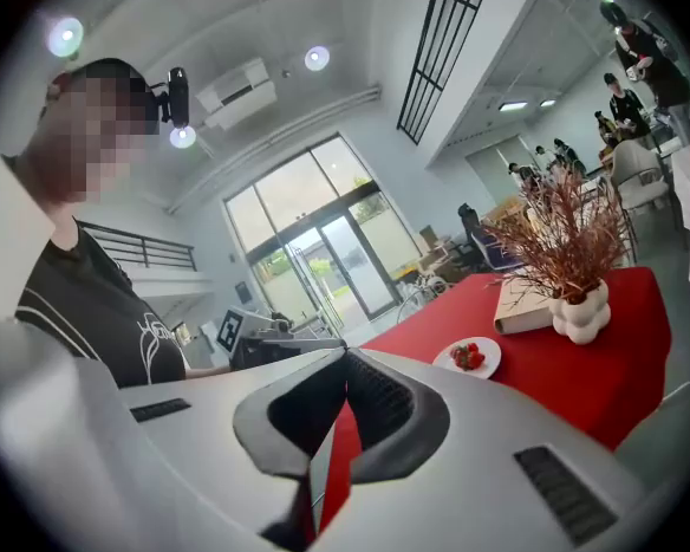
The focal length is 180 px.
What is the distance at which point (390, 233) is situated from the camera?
361.1cm

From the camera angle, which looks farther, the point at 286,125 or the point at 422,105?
the point at 286,125

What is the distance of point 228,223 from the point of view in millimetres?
3551

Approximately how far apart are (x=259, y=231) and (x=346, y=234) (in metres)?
1.972

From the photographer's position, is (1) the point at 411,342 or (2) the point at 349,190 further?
(2) the point at 349,190

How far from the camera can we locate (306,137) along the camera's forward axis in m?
3.435

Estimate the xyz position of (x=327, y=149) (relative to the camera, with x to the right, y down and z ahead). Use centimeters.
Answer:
(-42.8, -302.1, 368.1)

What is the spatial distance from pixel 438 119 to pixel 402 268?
2884mm

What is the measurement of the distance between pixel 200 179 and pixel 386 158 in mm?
4379

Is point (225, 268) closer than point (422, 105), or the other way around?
point (422, 105)

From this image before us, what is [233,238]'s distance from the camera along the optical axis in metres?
3.509

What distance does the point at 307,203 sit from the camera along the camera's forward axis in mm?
3688

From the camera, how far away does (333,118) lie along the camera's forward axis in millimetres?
3365

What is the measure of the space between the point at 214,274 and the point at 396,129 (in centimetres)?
534.9

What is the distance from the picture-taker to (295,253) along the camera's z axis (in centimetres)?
371.3

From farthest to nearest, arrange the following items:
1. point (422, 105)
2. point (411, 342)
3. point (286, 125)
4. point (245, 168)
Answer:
point (245, 168), point (286, 125), point (422, 105), point (411, 342)

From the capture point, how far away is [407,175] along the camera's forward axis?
3.330m

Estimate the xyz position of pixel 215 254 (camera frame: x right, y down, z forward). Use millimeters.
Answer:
(-2899, -437, 3491)

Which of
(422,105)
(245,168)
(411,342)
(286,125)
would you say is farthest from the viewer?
(245,168)

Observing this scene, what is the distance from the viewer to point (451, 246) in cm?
272.5

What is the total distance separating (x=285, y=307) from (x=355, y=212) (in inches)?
99.54

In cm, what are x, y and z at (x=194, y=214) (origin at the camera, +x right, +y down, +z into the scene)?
(-378.4, -146.9, 354.7)

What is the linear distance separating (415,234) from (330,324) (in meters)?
2.504
